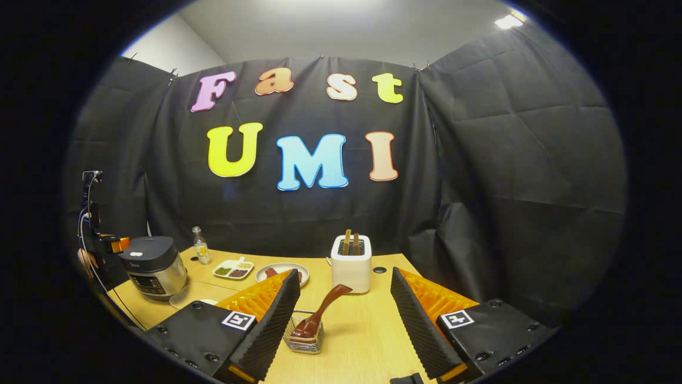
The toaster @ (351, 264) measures 12.1 centimetres across.
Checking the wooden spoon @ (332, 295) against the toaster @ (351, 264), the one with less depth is the wooden spoon.
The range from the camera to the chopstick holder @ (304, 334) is 25.7 centimetres.
